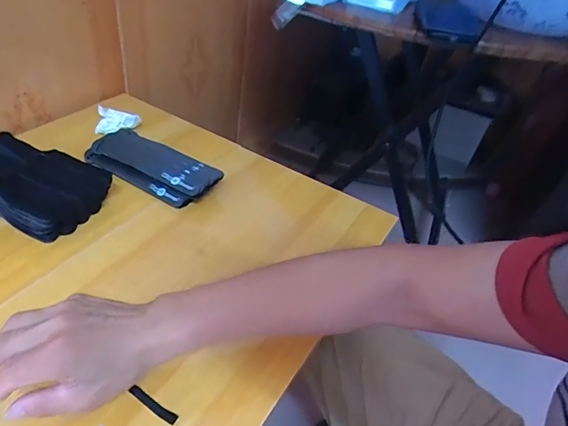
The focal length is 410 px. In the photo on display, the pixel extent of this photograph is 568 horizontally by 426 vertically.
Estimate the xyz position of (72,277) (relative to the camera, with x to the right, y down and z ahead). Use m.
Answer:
(-0.244, 0.075, 0.461)

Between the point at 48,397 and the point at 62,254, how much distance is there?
0.23 m

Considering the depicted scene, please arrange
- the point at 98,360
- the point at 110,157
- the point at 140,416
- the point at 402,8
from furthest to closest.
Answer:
the point at 402,8, the point at 110,157, the point at 140,416, the point at 98,360

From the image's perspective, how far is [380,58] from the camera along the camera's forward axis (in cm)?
104.1

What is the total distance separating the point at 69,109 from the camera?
2.524ft

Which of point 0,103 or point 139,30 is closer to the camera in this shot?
point 0,103

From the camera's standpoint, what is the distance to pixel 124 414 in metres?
0.36

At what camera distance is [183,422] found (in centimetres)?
37.0

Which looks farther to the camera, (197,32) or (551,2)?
(197,32)

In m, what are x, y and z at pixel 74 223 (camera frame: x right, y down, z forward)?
(-0.263, 0.013, 0.501)

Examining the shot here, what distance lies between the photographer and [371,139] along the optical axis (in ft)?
4.90

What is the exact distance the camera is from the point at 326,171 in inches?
64.65

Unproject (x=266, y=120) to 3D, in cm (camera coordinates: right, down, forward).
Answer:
(-6.2, -32.4, 144.8)

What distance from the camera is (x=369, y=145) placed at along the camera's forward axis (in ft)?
5.00

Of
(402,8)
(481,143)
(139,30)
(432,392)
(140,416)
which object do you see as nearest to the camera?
(140,416)

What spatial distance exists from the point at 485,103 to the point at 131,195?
1445mm

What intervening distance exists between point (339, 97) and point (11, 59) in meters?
0.89

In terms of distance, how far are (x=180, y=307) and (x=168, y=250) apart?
0.17 meters

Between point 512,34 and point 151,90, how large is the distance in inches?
30.54

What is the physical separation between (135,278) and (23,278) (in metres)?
0.13

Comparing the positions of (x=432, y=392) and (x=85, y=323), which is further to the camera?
(x=432, y=392)

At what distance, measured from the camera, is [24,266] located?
1.549ft

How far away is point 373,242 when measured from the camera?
0.63 meters
